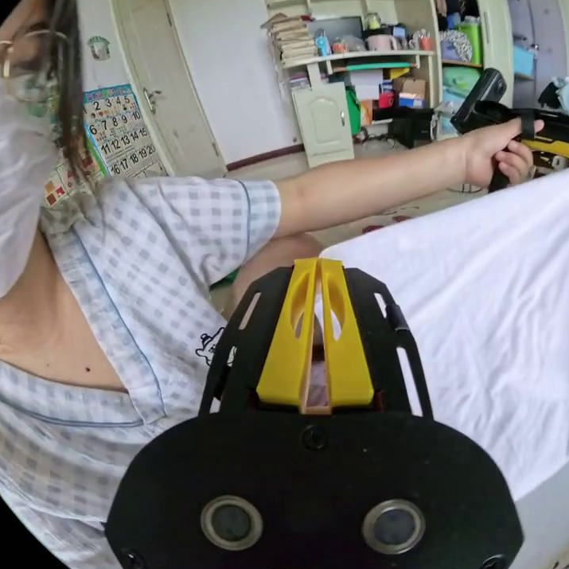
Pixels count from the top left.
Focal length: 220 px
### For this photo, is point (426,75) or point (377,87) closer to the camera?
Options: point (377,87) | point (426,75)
point (426,75)

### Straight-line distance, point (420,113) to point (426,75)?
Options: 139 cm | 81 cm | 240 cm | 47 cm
47 cm

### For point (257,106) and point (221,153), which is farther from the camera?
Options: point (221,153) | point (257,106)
point (221,153)

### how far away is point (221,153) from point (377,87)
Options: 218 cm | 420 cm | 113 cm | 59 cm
218 cm

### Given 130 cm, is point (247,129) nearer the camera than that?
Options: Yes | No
No

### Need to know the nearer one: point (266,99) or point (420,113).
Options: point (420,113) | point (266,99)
point (420,113)

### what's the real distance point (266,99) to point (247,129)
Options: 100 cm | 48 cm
48 cm

